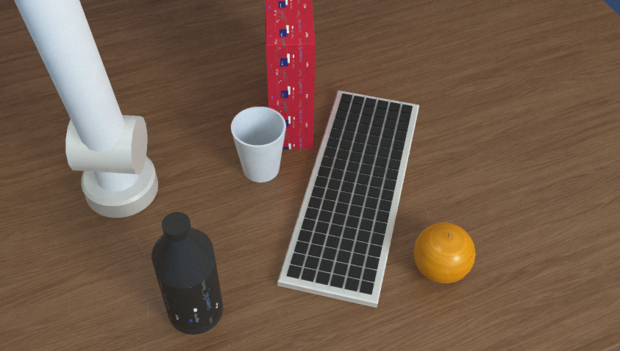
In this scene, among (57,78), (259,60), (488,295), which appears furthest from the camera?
(259,60)

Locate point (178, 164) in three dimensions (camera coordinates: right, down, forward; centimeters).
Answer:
(-19.3, -1.6, 106.1)

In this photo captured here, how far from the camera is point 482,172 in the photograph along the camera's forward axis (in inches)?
41.67

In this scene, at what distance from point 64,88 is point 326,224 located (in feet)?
1.241

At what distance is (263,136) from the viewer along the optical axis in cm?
104.5

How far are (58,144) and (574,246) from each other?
75.4 centimetres

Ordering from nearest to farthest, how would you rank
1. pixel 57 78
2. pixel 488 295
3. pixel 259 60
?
pixel 57 78
pixel 488 295
pixel 259 60

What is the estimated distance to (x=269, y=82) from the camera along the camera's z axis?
0.972 meters

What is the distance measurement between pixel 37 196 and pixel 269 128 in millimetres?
341

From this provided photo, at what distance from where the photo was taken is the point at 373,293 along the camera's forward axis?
915 millimetres

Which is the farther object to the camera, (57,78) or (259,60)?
(259,60)

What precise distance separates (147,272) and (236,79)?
374 mm

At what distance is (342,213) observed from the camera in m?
0.990

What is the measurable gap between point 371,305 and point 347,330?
45 millimetres

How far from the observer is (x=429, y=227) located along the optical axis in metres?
0.923

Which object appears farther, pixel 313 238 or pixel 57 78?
pixel 313 238

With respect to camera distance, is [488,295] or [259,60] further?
[259,60]

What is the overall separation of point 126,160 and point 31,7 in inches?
10.44

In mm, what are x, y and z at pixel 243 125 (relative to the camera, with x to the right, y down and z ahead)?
(-94, -70, 1018)

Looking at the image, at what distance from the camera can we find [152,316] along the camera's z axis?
35.67 inches

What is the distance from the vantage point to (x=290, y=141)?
1068mm

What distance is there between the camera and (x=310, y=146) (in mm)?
1078

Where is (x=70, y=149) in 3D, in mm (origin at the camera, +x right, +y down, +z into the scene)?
(-303, -34, 916)
